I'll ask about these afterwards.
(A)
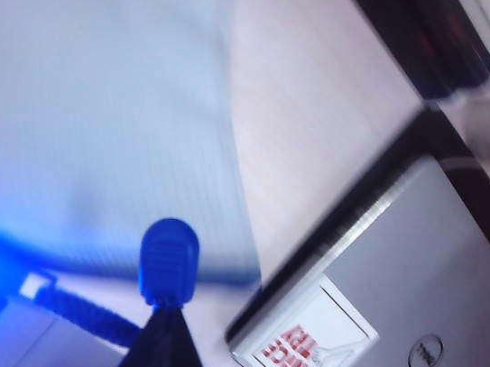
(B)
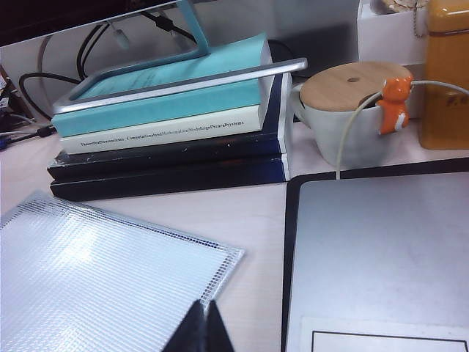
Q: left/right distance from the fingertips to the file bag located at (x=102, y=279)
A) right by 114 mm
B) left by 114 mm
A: B
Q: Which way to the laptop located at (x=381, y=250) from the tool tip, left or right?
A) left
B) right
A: B
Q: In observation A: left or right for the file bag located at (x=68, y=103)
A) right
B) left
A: B
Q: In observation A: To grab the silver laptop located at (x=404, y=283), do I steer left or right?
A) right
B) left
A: A
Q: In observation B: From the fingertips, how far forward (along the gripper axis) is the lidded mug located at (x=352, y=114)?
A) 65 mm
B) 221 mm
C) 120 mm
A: B
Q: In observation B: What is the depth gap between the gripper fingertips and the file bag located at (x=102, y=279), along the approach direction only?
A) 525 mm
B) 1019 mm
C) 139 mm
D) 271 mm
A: C
